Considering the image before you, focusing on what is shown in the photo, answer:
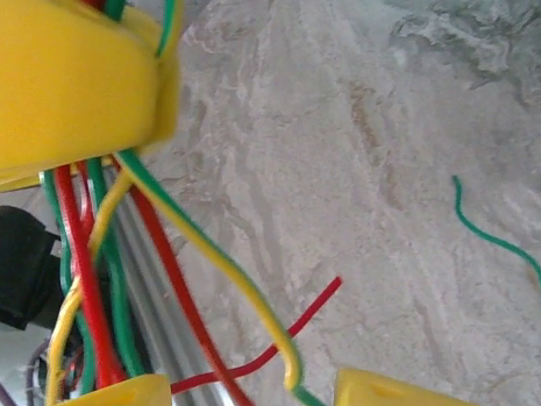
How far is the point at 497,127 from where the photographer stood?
0.272 meters

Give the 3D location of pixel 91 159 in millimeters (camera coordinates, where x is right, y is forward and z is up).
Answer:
(-31, 78, 7)

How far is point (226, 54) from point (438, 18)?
9.19 inches

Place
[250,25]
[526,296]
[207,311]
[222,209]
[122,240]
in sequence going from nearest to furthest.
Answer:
[526,296] < [207,311] < [222,209] < [122,240] < [250,25]

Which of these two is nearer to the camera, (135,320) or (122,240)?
(135,320)

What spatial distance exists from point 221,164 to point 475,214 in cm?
22.7

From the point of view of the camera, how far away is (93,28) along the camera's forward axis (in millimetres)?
63

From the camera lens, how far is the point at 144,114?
0.069m

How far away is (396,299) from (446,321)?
3.0cm

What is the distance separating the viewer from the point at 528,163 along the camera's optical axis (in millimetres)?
252

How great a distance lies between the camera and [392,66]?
34.3cm

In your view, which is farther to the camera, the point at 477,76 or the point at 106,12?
the point at 477,76

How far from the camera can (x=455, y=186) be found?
27.0 cm

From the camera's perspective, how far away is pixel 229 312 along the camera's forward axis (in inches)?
12.95

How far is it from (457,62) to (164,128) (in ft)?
0.941

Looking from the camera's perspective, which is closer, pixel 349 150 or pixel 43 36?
pixel 43 36

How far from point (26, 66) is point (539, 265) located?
238 mm

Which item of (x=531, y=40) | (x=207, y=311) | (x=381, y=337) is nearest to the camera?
(x=381, y=337)

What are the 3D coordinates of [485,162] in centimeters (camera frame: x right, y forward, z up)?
(12.3, 26.6, 2.3)

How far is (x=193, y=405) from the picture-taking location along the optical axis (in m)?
0.310

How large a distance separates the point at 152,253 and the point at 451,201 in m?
0.266

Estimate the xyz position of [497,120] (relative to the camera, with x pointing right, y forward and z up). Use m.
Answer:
(0.133, 0.274, 0.048)

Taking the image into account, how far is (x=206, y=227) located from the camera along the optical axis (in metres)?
0.387
